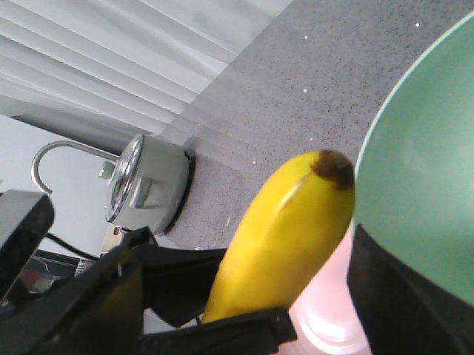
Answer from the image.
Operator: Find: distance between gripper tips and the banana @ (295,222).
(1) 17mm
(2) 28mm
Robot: 2
